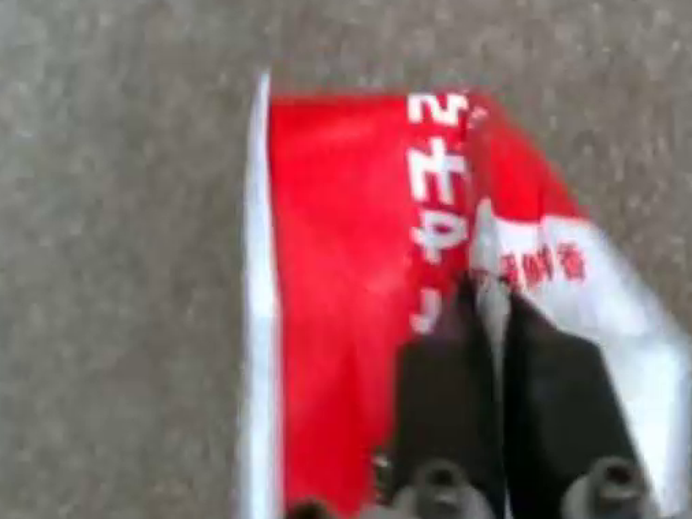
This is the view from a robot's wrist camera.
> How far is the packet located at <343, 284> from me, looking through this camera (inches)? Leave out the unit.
6.2
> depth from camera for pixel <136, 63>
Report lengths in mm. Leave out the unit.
187
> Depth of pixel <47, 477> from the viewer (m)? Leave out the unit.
0.171
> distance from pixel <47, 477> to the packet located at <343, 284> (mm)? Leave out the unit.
82
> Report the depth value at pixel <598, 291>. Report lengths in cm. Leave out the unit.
15.3
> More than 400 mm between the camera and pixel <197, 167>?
no
